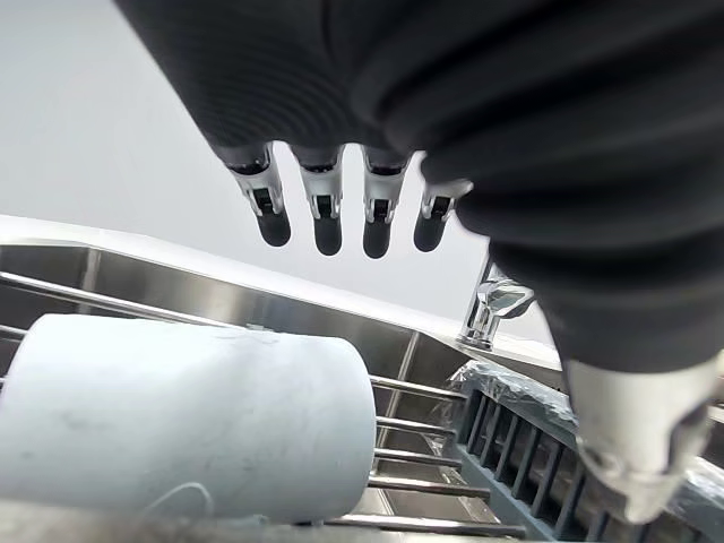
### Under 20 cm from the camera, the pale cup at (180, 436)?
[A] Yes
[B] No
[A]

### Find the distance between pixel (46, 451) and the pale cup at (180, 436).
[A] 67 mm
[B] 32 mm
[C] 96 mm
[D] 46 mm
[B]

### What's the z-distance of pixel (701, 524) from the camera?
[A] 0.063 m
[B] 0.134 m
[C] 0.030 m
[B]

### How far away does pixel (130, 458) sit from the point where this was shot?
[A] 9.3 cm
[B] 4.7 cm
[A]

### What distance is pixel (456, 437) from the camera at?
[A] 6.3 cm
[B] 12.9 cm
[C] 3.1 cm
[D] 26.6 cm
[D]

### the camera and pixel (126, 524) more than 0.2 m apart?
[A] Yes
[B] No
[B]

